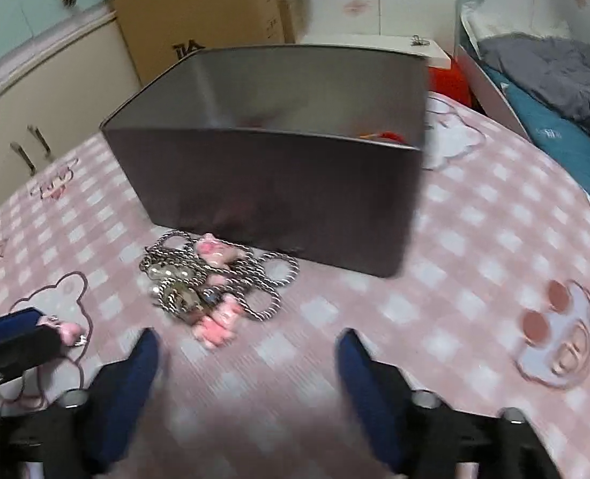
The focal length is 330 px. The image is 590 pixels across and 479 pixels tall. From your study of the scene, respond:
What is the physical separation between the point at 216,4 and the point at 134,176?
0.861 metres

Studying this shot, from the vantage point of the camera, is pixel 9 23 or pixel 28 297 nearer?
pixel 28 297

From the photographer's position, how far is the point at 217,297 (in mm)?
139

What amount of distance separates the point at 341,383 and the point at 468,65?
1.531 meters

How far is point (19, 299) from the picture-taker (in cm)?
15.3

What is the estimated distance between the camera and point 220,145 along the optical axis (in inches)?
4.60

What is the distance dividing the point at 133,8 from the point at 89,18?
209 millimetres

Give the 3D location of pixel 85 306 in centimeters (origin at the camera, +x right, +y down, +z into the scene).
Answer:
(-11.0, 3.6, 14.7)

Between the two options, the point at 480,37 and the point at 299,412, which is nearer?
the point at 299,412

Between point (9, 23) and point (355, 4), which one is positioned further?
point (355, 4)

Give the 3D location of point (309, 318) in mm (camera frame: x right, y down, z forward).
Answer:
(6, 33, 136)

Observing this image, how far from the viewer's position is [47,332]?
0.114m

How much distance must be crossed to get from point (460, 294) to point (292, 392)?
0.277ft

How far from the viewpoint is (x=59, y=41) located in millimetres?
629

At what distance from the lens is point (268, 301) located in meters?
0.143

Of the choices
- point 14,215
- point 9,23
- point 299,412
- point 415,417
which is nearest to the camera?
point 415,417

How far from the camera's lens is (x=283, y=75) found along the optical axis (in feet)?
0.595

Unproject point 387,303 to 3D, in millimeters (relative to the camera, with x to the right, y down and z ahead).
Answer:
(40, 27, 137)

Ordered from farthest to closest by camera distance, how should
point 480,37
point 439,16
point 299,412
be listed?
point 439,16 > point 480,37 > point 299,412

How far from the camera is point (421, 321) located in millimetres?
130

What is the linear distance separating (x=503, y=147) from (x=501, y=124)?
38.50 inches

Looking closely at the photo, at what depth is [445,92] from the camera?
46.21 inches

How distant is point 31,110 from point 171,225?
0.750 m
